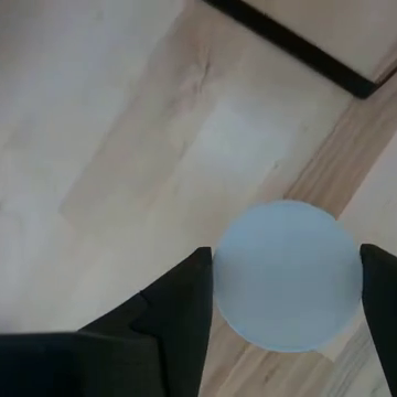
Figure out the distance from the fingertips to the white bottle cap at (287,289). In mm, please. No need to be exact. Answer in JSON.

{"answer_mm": 11}

